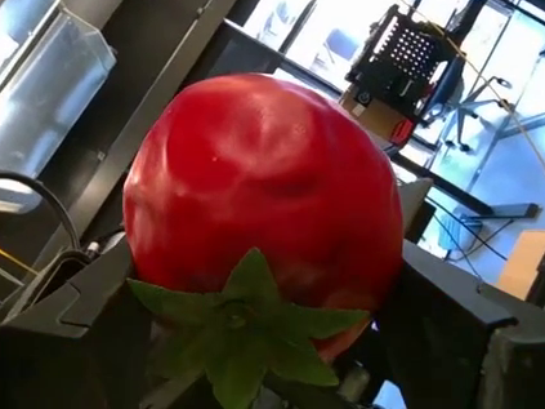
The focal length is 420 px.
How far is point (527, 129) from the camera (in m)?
2.73
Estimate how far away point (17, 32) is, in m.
2.27
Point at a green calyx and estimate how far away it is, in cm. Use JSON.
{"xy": [244, 333], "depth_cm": 7.9}
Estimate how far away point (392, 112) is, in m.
2.29
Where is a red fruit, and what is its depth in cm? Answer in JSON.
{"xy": [260, 172], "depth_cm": 7.2}
